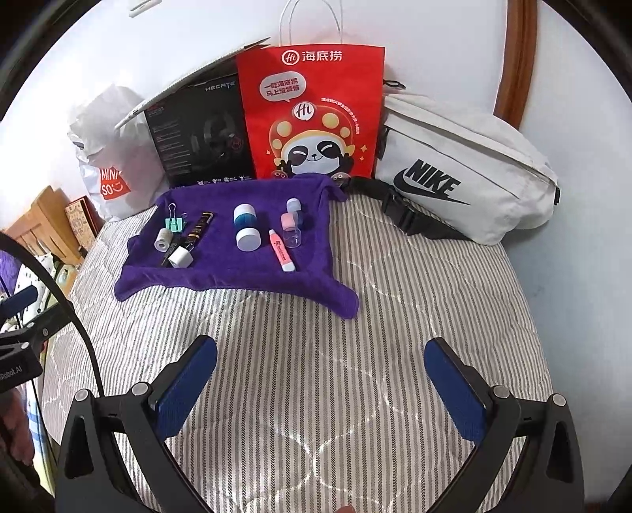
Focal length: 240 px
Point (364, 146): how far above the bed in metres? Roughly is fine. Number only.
0.09

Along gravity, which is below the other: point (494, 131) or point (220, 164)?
point (220, 164)

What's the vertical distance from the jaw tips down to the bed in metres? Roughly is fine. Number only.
0.15

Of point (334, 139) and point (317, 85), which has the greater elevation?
point (317, 85)

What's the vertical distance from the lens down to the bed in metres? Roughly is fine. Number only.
0.27

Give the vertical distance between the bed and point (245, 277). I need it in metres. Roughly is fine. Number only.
0.03

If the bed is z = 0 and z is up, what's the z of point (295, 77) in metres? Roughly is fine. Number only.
0.22

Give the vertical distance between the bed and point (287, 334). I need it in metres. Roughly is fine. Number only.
0.00

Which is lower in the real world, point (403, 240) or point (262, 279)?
point (403, 240)

